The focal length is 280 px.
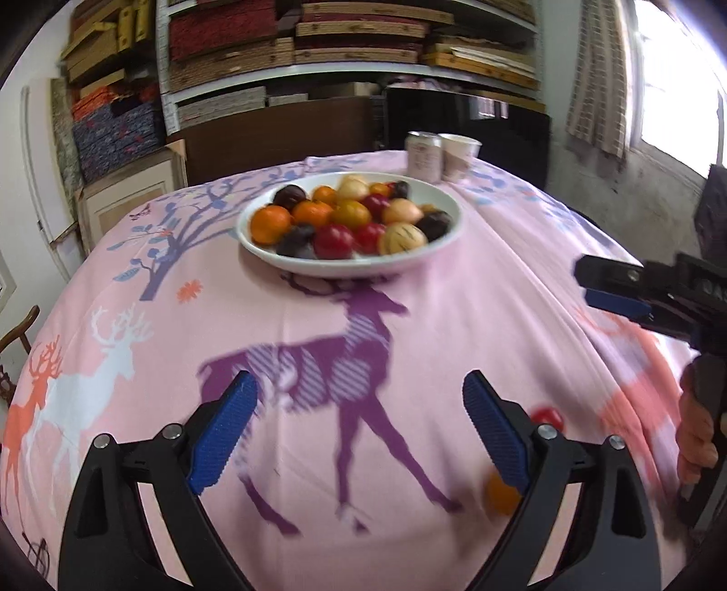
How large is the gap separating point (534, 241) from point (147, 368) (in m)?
0.430

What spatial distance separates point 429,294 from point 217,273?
0.212m

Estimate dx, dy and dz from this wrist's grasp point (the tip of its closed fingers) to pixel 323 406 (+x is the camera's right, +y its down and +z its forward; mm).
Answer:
(-21, 31, 31)

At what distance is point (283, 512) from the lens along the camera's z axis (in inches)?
4.35

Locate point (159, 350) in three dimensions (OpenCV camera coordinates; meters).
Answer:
(-0.170, 0.043, 0.191)

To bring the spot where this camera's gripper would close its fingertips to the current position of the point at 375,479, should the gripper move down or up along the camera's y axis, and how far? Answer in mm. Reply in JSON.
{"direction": "down", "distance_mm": 61}

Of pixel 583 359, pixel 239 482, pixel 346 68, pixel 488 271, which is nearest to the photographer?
pixel 239 482

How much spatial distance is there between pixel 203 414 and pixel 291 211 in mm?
248

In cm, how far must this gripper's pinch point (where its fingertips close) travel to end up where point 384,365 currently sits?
5.7

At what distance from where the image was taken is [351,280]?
0.253m

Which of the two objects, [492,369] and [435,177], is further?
[435,177]

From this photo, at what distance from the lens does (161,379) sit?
6.67 inches

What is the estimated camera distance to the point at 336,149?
3.528ft

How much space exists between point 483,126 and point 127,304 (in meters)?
1.421

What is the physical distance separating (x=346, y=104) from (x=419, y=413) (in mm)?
1206

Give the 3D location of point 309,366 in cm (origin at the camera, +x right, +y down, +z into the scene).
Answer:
(-3.4, 4.5, 18.4)

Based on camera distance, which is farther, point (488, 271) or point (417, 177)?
point (417, 177)

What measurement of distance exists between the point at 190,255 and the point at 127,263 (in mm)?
124

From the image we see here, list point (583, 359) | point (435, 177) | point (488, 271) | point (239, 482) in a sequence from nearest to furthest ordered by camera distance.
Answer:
point (239, 482) < point (583, 359) < point (488, 271) < point (435, 177)

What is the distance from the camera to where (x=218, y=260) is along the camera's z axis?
0.285 m

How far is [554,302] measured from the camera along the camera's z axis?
0.718 feet

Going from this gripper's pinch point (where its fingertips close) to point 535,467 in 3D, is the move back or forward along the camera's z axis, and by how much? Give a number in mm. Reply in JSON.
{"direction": "back", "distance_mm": 75}

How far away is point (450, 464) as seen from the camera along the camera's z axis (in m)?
0.130

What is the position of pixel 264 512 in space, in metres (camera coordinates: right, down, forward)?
(-0.050, 0.112, 0.109)

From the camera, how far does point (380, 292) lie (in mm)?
239

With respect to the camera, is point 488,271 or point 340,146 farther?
point 340,146

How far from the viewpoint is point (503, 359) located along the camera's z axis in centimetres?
18.1
